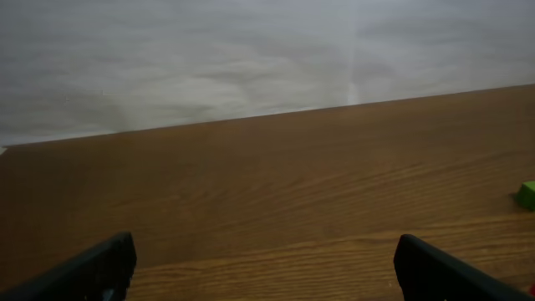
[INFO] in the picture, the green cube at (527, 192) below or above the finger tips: above
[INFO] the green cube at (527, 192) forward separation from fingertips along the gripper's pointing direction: 0.211 m
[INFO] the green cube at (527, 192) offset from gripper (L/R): right: 0.319 m
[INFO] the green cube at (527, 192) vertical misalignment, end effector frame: down: 0.117 m
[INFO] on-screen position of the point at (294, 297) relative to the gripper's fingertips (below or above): below
